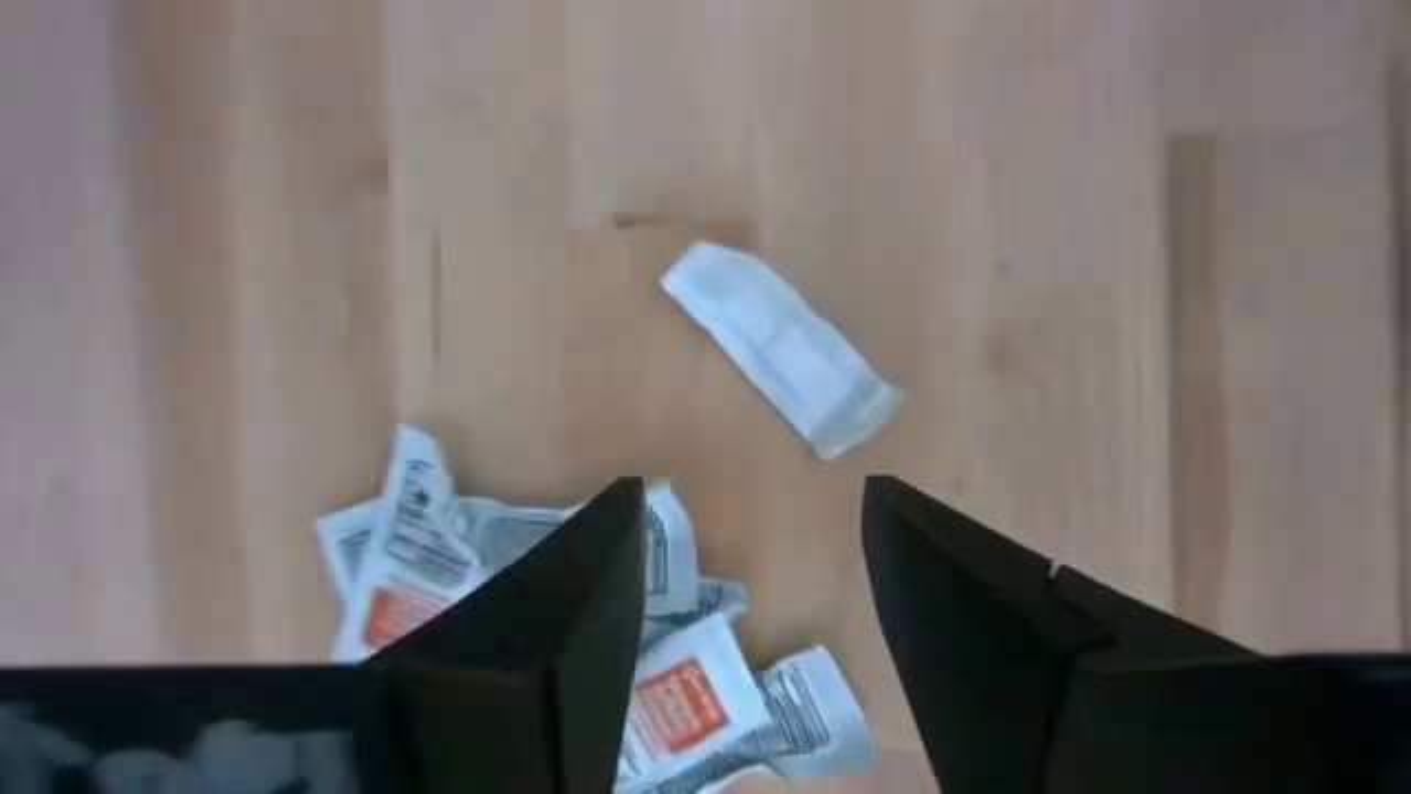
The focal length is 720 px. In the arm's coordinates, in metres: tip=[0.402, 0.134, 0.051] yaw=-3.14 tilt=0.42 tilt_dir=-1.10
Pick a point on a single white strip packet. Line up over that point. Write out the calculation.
Single white strip packet: pixel (783, 356)
Going straight down, the gripper lands at: (796, 478)
Gap right in the picture ≈ -0.003 m
Gap up in the picture ≈ 0.028 m
Picture right, in the arm's axes = (cos(yaw), sin(yaw)) = (cos(-3.14), sin(-3.14)) = (-1.000, -0.002)
Picture up, in the arm's axes = (-sin(yaw), cos(yaw)) = (0.002, -1.000)
Move = gap right * picture right + gap up * picture up = -0.003 * (-1.000, -0.002) + 0.028 * (0.002, -1.000) = (0.003, -0.028) m
Target = tip + move = (0.402, 0.134) + (0.003, -0.028) = (0.405, 0.106) m
Distance to move = sqrt(0.003^2 + (-0.028)^2) = 0.028 m
Lined up to begin with (within 0.02 m)? 0.028 >= 0.02, so no
